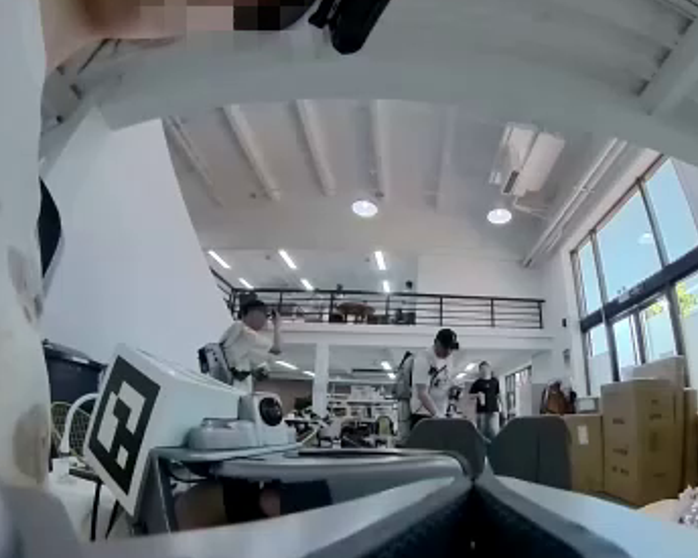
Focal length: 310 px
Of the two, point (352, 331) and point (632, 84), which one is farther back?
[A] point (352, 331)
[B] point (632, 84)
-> A
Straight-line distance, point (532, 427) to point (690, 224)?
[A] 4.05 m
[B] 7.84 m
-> A
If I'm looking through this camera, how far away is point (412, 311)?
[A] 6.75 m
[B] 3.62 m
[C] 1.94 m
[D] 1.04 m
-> A
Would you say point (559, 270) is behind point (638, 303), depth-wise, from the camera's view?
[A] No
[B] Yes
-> B
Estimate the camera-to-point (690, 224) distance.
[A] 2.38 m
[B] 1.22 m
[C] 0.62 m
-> A
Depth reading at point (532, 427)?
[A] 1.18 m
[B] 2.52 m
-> A
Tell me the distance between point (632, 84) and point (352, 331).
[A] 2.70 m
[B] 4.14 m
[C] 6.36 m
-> C
